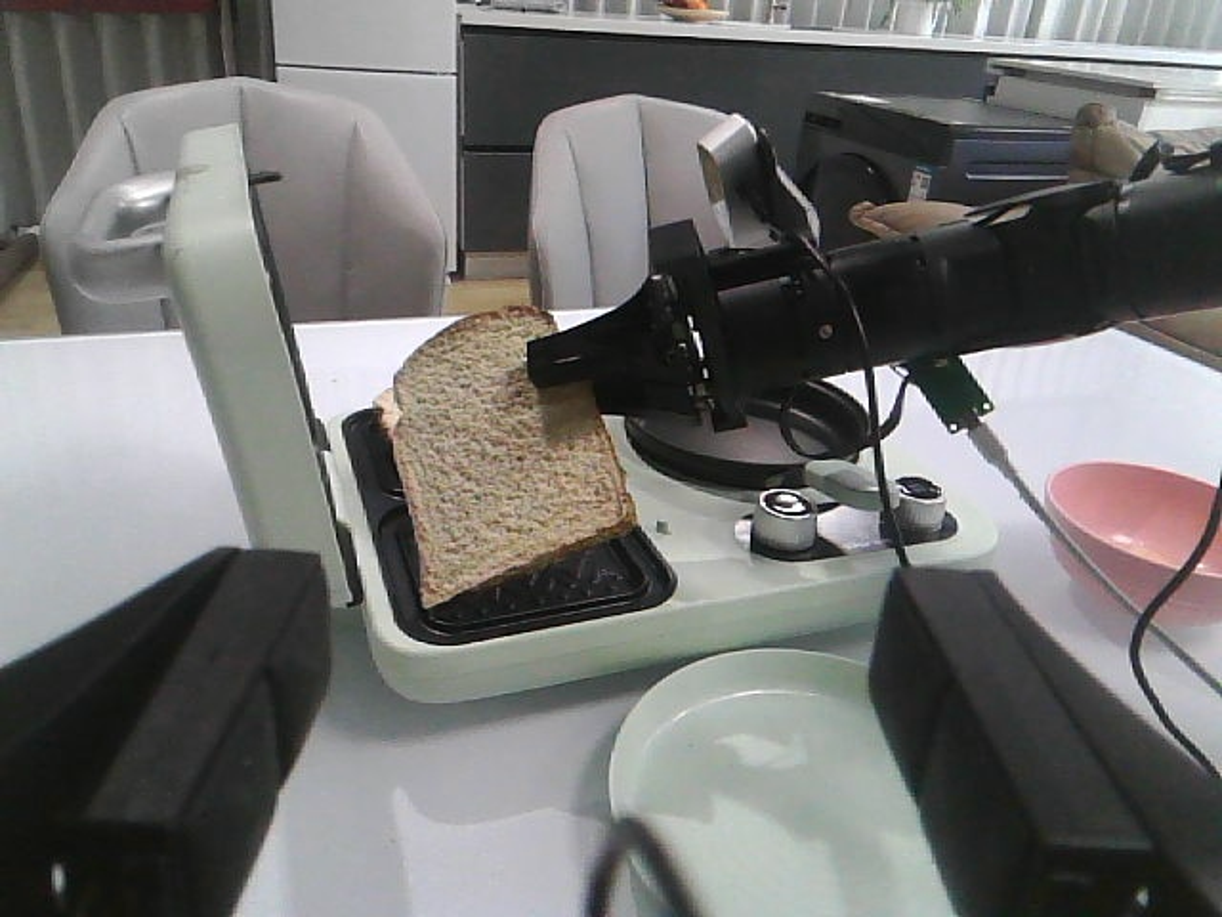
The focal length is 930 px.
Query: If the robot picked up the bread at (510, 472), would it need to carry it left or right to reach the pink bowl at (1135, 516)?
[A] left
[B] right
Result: B
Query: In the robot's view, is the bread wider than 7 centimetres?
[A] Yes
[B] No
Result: A
